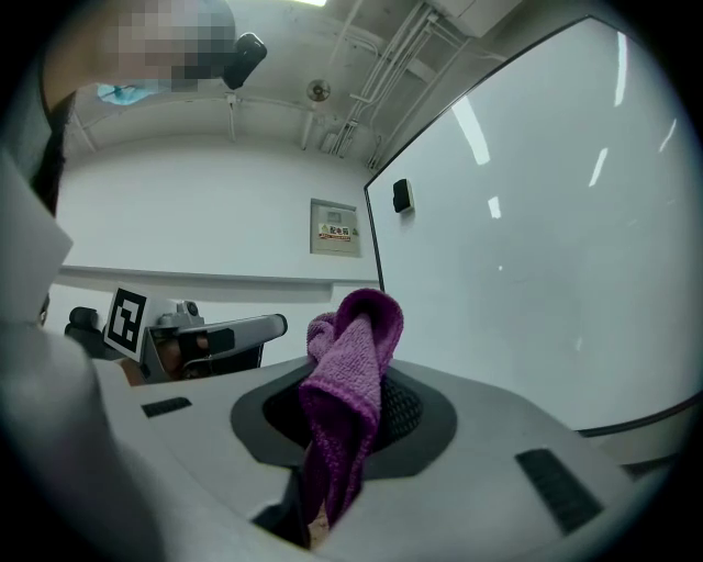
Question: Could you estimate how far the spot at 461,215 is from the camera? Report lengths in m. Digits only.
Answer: 0.350

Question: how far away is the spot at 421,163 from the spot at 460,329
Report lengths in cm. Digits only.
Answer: 51.2

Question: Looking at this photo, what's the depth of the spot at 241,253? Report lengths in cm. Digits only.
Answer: 105.2

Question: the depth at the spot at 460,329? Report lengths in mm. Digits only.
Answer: 335

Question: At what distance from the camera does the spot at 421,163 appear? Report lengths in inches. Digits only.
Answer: 17.8

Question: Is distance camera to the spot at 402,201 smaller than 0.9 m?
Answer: Yes

